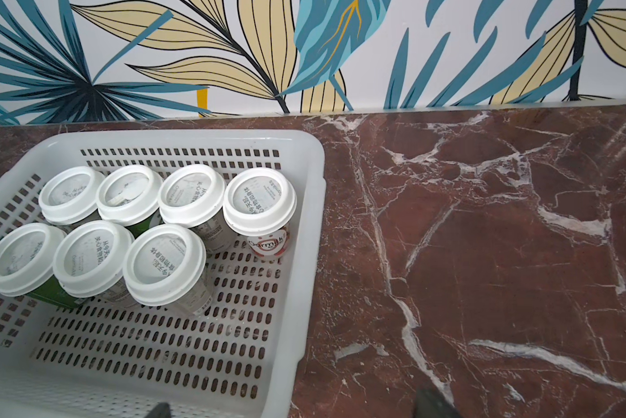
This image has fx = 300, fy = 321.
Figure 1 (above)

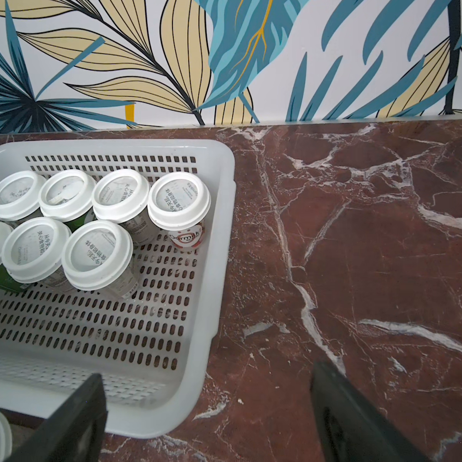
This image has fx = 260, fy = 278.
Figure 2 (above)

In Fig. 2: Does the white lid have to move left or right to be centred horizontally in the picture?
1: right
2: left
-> 1
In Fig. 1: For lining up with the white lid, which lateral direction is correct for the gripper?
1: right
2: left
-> 2
